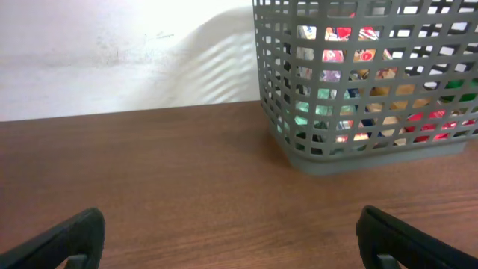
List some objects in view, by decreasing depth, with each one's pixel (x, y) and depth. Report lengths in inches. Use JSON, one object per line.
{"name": "colorful snack package", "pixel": [439, 113], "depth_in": 13.8}
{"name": "colorful snack package", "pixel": [347, 124], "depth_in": 12.9}
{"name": "colorful snack package", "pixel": [452, 84], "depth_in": 12.7}
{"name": "colorful snack package", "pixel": [322, 93], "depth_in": 11.8}
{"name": "gray plastic basket", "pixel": [345, 85], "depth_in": 11.1}

